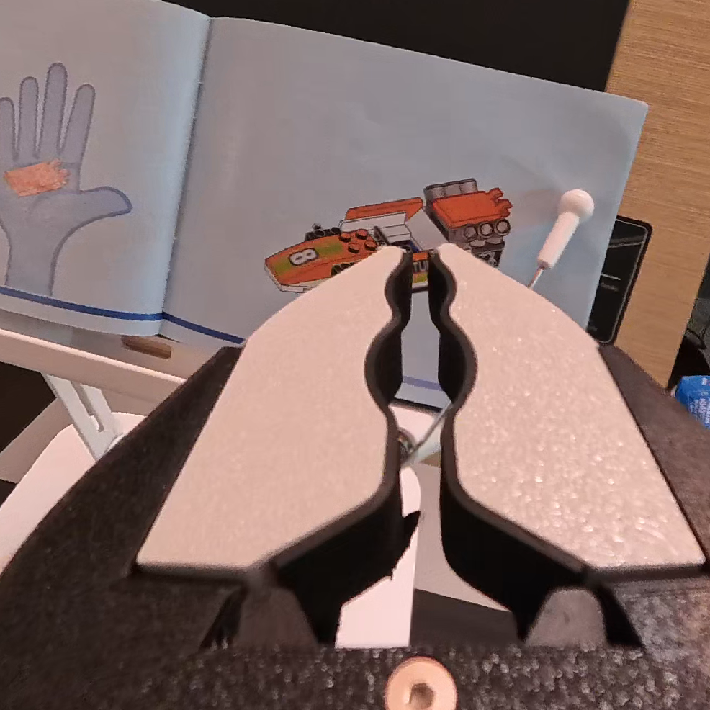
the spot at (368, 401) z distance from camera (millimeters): 86
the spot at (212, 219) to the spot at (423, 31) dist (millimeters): 87
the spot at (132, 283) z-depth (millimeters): 194
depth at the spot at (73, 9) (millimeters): 179
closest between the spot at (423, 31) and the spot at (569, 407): spot at (569, 407)
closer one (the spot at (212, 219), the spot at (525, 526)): spot at (525, 526)
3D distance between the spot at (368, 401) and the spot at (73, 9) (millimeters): 171
